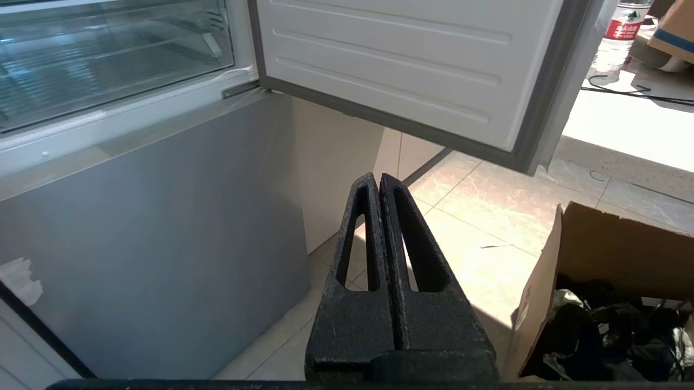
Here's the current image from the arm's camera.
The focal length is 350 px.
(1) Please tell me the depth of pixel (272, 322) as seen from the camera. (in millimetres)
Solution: approx. 1163 mm
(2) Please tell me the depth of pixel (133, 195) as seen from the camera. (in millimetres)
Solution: approx. 631 mm
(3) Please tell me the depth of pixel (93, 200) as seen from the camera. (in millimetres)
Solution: approx. 584 mm
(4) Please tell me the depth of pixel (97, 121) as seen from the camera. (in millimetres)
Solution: approx. 603 mm
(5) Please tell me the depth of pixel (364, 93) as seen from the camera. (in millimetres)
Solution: approx. 585 mm
